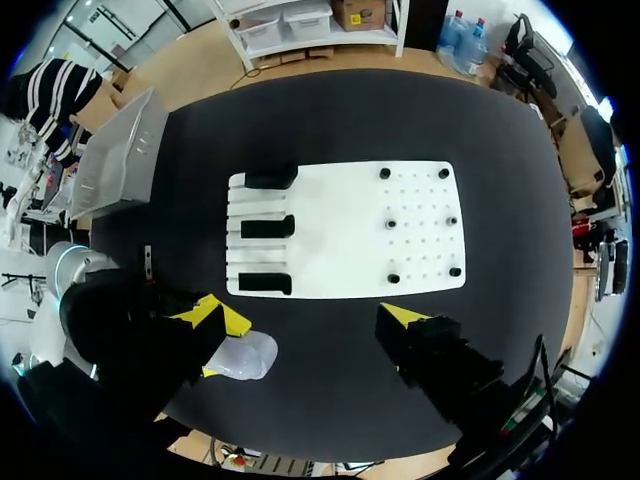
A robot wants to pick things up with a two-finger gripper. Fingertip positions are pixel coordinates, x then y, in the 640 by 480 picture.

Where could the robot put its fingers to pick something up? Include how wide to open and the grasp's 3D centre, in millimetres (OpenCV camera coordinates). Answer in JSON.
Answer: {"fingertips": [[270, 263], [271, 298]], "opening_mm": 41, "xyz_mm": [-41, 54, 233]}

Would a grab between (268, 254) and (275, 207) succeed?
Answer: Yes

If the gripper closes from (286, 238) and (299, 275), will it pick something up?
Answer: No

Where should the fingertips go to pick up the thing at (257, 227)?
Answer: [[272, 212], [272, 248]]

